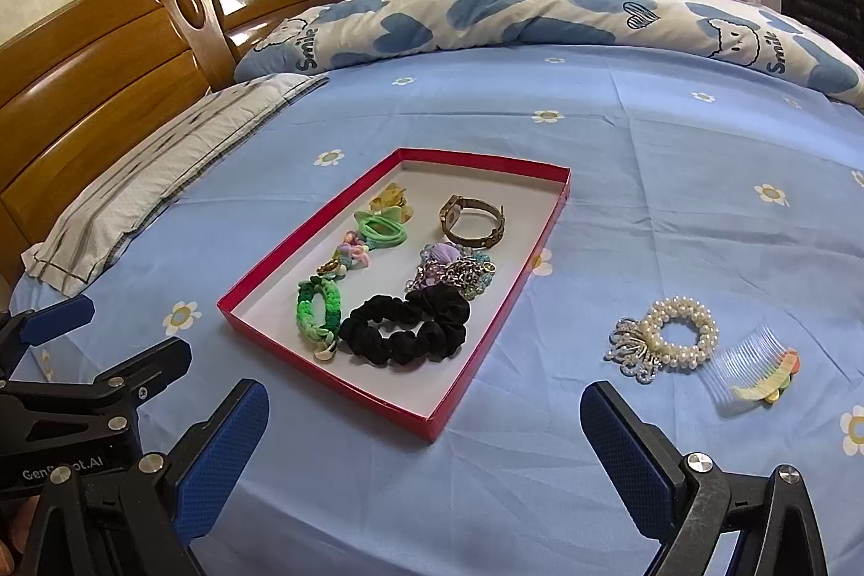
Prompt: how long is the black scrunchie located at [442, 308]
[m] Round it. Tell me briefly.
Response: 0.09 meters, roughly.

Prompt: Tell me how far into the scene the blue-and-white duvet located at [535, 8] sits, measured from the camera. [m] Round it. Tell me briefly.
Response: Maybe 0.71 meters.

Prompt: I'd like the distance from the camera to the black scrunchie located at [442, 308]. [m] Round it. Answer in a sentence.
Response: The black scrunchie located at [442, 308] sits about 0.25 meters away.

